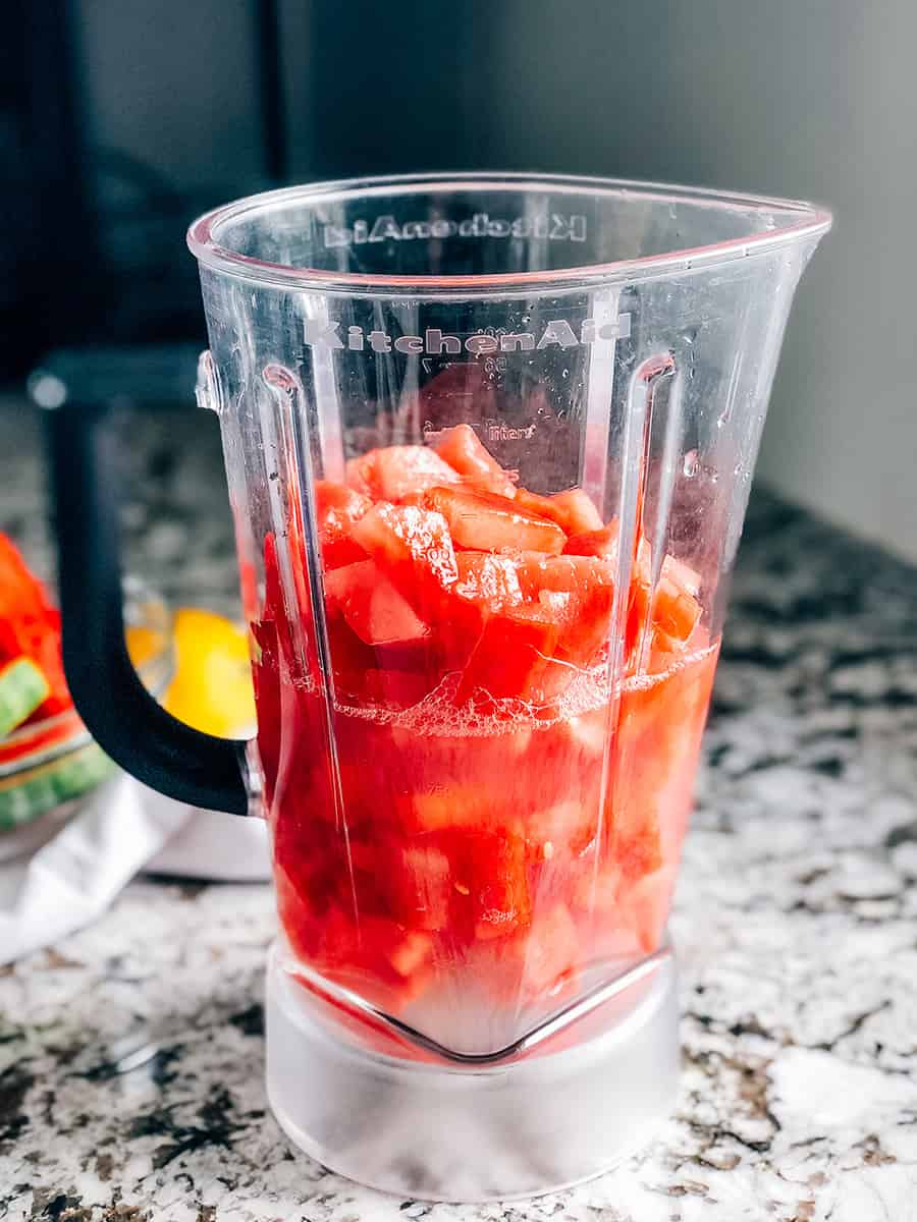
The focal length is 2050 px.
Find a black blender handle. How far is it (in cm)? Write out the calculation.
Location: (103, 624)
Edge pixels: (33, 390), (179, 800)
Size in pixels = sqrt((179 - 33)**2 + (800 - 390)**2) = 435 px
Real size ~ 11.7 cm
Depth = focal length * real size / size in pixels = 2050 * 11.7 / 435 = 55.1 cm
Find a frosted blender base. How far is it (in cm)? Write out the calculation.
Location: (475, 1104)
Edge pixels: (273, 1107), (672, 1096)
Size in pixels = sqrt((672 - 273)**2 + (1107 - 1096)**2) = 399 px
Real size ~ 10.8 cm
Depth = focal length * real size / size in pixels = 2050 * 10.8 / 399 = 55.5 cm
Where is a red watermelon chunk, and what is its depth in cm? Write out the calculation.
Location: (493, 521)
Edge pixels: (424, 500), (562, 545)
Size in pixels = sqrt((562 - 424)**2 + (545 - 500)**2) = 145 px
Real size ~ 3.6 cm
Depth = focal length * real size / size in pixels = 2050 * 3.6 / 145 = 50.9 cm
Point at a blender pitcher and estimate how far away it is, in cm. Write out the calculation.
Location: (464, 635)
Edge pixels: (434, 1192), (485, 173)
Size in pixels = sqrt((485 - 434)**2 + (1192 - 173)**2) = 1020 px
Real size ~ 26.4 cm
Depth = focal length * real size / size in pixels = 2050 * 26.4 / 1020 = 53.1 cm
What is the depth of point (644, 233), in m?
0.572
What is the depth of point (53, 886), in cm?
65.2
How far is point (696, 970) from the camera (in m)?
0.637
